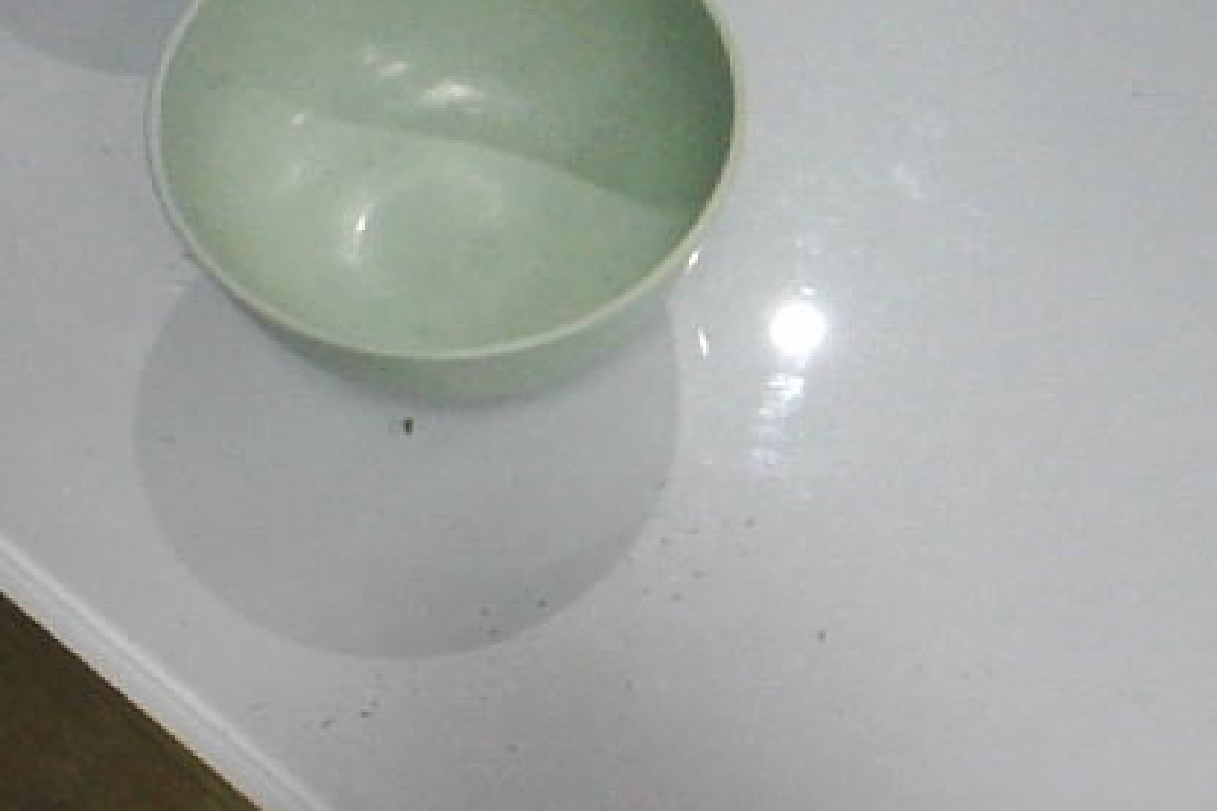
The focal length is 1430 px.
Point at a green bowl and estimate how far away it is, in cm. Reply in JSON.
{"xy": [442, 123], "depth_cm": 38.4}
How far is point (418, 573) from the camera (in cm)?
34.6
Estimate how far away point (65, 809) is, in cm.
111.7
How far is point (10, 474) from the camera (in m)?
0.358
